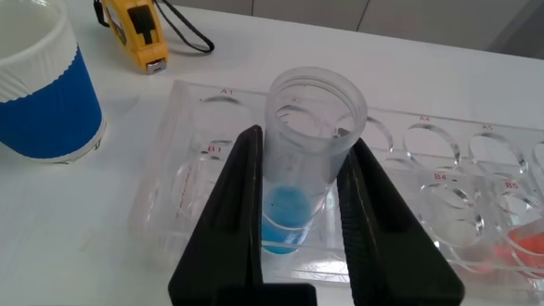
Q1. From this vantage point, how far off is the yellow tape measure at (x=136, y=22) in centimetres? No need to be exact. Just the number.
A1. 22

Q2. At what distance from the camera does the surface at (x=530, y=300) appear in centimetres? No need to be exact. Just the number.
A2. 19

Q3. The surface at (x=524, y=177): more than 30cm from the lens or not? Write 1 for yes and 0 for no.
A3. 0

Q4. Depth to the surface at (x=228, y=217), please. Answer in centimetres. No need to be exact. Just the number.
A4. 8

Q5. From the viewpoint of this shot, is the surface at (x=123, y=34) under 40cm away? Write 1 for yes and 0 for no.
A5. 1

